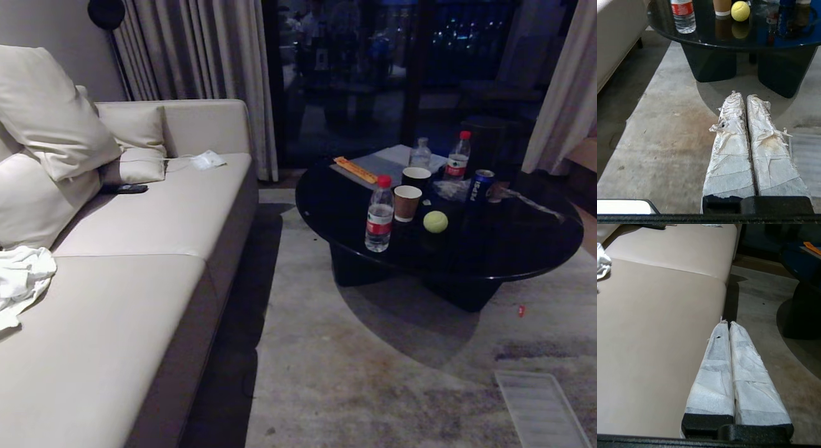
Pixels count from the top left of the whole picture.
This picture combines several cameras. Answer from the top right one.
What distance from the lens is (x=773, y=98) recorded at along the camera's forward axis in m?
1.031

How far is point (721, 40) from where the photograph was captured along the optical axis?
24.89 inches

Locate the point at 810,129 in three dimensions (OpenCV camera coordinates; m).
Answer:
(0.459, 0.080, 0.867)

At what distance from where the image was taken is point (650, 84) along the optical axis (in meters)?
1.235

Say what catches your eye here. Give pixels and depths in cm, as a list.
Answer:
- tennis ball (740, 11): 67.6 cm

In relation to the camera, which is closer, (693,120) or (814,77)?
(693,120)

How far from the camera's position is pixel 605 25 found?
1025mm

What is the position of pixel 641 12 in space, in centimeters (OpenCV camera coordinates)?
(-44.1, -65.8, 135.8)

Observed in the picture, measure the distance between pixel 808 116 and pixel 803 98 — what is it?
132 millimetres

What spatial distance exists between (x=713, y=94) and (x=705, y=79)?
12.0cm

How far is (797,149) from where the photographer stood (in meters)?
0.807

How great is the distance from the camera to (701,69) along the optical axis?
1108 millimetres

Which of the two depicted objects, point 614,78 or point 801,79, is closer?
point 801,79

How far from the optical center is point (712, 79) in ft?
3.843

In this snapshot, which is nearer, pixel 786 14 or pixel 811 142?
pixel 786 14

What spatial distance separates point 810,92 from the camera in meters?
1.034

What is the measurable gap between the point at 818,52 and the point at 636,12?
3.986ft

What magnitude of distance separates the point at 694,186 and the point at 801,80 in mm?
668
